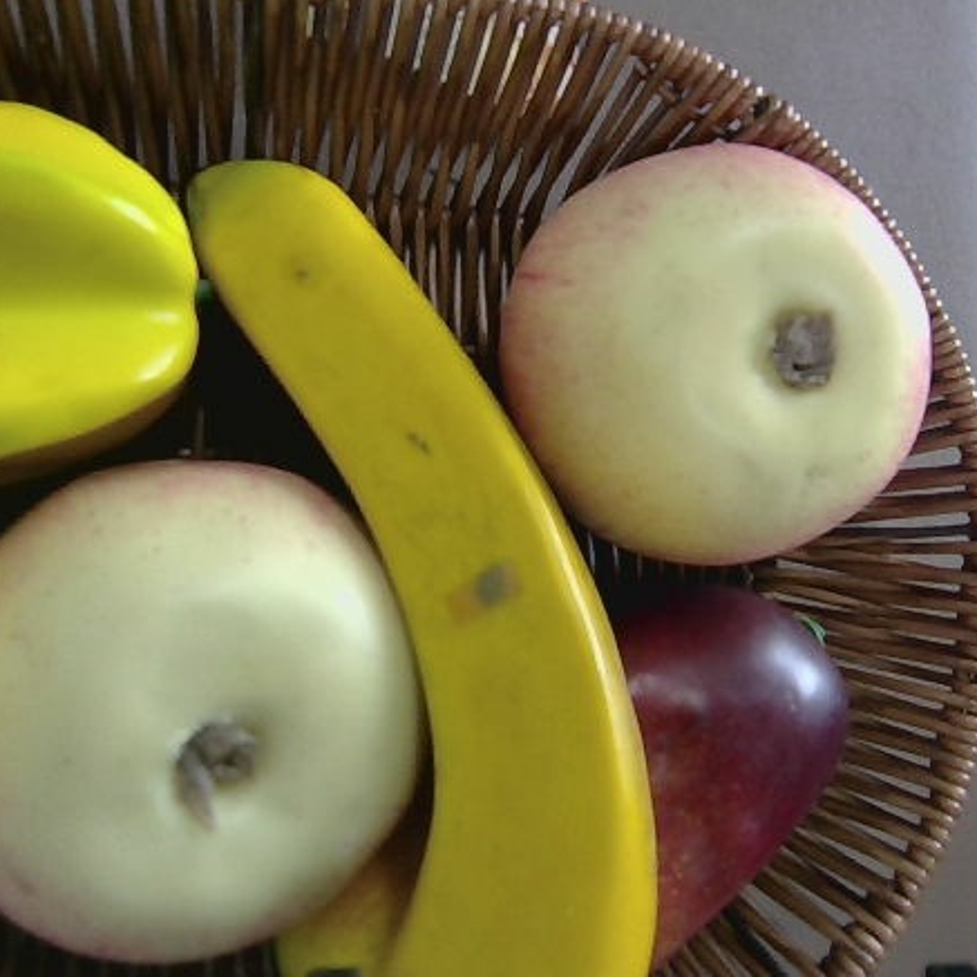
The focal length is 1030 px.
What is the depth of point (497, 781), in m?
0.153
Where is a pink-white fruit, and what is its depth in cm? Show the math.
Pixel: (716, 338)
Opposite edges: (624, 169), (808, 536)
Size in the image = √((808 - 624)² + (536 - 169)²) = 411 px
Real size ≈ 7.5 cm
Depth = focal length · real size / size in the image = 1030 · 7.5 / 411 = 18.8 cm
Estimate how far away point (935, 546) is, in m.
0.241
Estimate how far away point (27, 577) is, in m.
0.148
